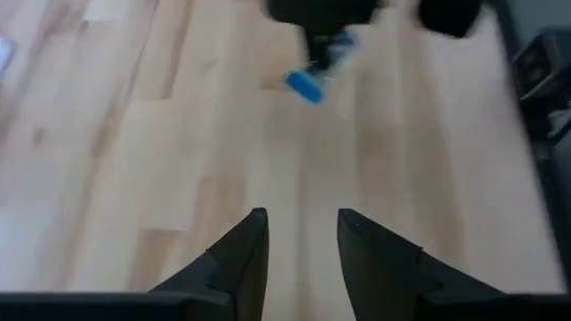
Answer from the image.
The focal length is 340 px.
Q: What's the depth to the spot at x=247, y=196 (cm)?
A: 28.2 cm
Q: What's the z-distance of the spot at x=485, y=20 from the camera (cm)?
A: 34.4 cm
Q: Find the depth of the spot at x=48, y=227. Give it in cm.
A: 28.1 cm
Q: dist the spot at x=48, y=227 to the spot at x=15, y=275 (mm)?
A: 43 mm
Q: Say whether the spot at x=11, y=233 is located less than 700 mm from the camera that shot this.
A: yep
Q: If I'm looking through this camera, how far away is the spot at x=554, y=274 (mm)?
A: 244 mm
